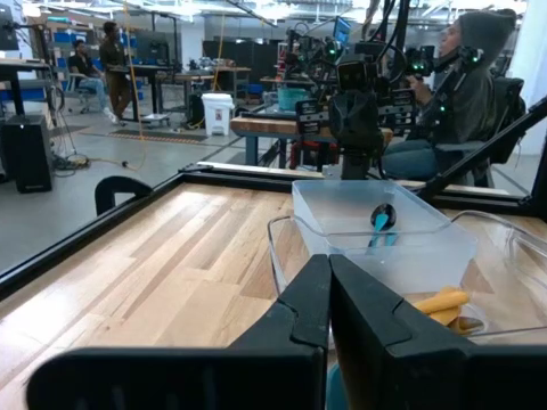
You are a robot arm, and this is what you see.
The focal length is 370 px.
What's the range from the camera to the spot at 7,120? 336.6cm
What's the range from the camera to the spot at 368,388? 6.7cm
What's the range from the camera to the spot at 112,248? 52.3cm
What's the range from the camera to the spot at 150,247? 53.0cm
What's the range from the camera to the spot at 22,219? 281.1cm
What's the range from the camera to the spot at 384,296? 7.4cm
